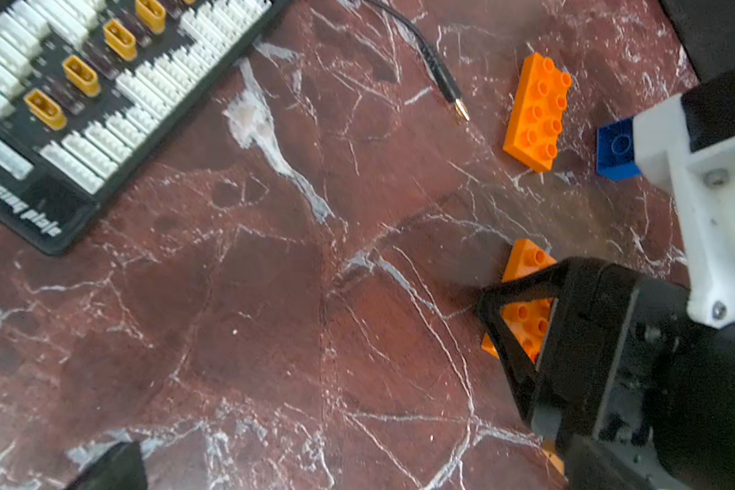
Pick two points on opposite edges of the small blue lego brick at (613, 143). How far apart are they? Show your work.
Real size: about 3.7 cm
Edge pixels: (610, 123), (619, 179)
Apparent size = sqrt((619 - 610)^2 + (179 - 123)^2) = 57 px
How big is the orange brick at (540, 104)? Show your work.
Real size: about 6.6 cm
Edge pixels: (526, 165), (551, 60)
Apparent size = sqrt((551 - 526)^2 + (165 - 60)^2) = 108 px
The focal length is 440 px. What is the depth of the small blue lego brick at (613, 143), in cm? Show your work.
Depth = focal length * real size / apparent size = 440 * 3.7 / 57 = 28.6 cm
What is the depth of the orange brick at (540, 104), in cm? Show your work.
Depth = focal length * real size / apparent size = 440 * 6.6 / 108 = 26.9 cm
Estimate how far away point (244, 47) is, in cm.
18.1
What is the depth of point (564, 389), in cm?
15.2
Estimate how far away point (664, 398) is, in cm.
14.4
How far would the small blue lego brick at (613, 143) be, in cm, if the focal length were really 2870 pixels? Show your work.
Depth = focal length * real size / apparent size = 2870 * 3.7 / 57 = 186.3 cm
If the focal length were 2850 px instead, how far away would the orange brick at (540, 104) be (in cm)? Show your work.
Depth = focal length * real size / apparent size = 2850 * 6.6 / 108 = 174.2 cm
